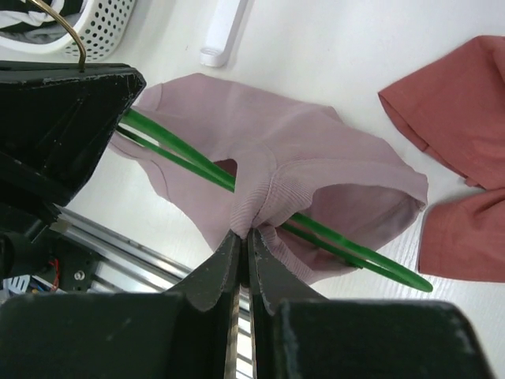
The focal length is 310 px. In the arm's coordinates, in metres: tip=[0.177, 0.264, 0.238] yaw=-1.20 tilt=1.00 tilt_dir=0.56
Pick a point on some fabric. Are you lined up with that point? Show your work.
Fabric: pixel (447, 106)
Going straight down, the gripper lands at: (301, 228)
Gap right in the image: about 0.158 m
Gap up in the image: about 0.127 m
Image right, in the arm's axes = (cos(yaw), sin(yaw)) = (cos(-1.20), sin(-1.20)) = (0.362, -0.932)
Image up, in the arm's axes = (-sin(yaw), cos(yaw)) = (0.932, 0.362)
Move = gap right * image right + gap up * image up = 0.158 * (0.362, -0.932) + 0.127 * (0.932, 0.362) = (0.176, -0.101) m
Goal = tip + move = (0.177, 0.264) + (0.176, -0.101) = (0.353, 0.163) m
Length of the move = sqrt(0.176^2 + (-0.101)^2) = 0.203 m
Lined up (within 0.02 m)? 0.203 >= 0.02, so no
